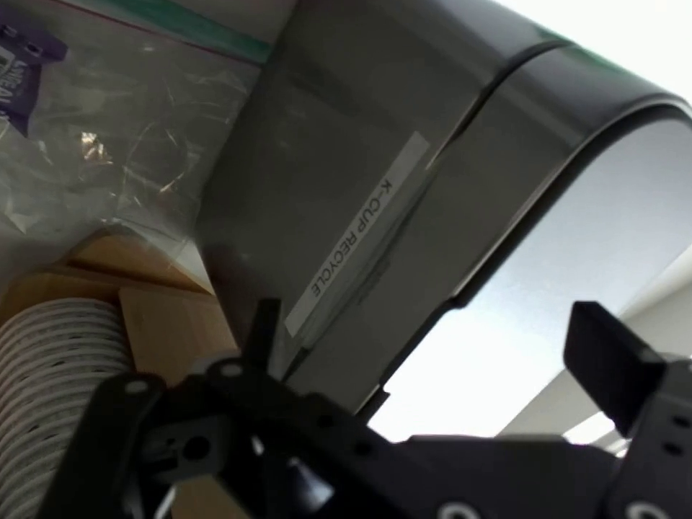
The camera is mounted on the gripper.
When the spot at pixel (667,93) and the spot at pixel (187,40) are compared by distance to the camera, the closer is the spot at pixel (667,93).
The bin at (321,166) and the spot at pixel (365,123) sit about 35 millimetres from each other.
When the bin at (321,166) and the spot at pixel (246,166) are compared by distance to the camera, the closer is the bin at (321,166).
